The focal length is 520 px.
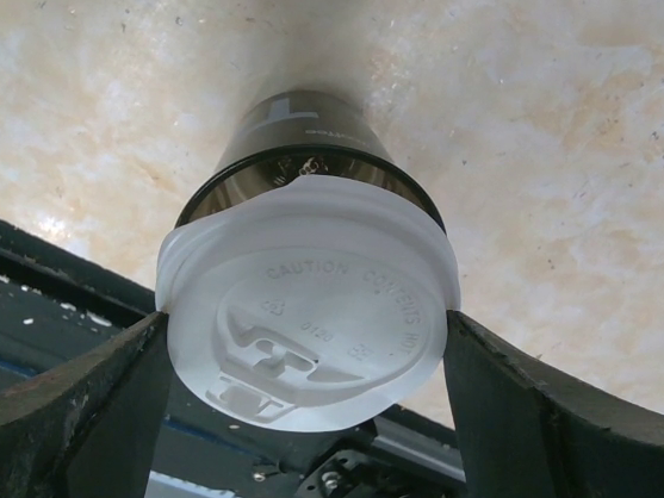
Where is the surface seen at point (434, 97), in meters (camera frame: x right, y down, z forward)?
(0.046, -0.068, 0.232)

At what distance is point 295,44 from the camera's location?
0.21 m

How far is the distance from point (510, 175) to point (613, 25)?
7.6cm

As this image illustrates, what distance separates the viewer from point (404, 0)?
20.7 centimetres

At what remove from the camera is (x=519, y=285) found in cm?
30.0

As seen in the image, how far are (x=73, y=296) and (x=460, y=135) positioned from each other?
223 millimetres

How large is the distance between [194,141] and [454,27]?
12.3 cm

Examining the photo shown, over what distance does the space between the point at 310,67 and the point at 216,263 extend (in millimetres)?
127

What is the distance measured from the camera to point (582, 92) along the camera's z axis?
23.6 centimetres

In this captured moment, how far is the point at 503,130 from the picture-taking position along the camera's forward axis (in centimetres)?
24.4

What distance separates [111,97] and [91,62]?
0.02 m

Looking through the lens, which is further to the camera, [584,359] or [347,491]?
[347,491]

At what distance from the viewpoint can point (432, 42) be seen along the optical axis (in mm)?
218

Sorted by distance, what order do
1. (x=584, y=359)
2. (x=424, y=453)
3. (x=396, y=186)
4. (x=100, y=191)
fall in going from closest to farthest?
(x=396, y=186) → (x=100, y=191) → (x=584, y=359) → (x=424, y=453)

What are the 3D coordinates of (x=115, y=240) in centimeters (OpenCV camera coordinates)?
(-11.2, -0.5, 26.2)

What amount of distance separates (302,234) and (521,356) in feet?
0.18

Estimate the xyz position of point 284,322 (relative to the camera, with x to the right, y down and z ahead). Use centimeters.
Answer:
(-1.3, 1.9, 13.5)

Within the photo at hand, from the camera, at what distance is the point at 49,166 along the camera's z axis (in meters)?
0.24

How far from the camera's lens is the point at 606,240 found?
286mm

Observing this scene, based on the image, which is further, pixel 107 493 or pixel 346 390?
pixel 346 390

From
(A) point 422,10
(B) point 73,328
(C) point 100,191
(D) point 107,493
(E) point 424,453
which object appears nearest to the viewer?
(D) point 107,493

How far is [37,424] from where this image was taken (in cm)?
7.2

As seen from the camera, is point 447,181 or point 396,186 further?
point 447,181
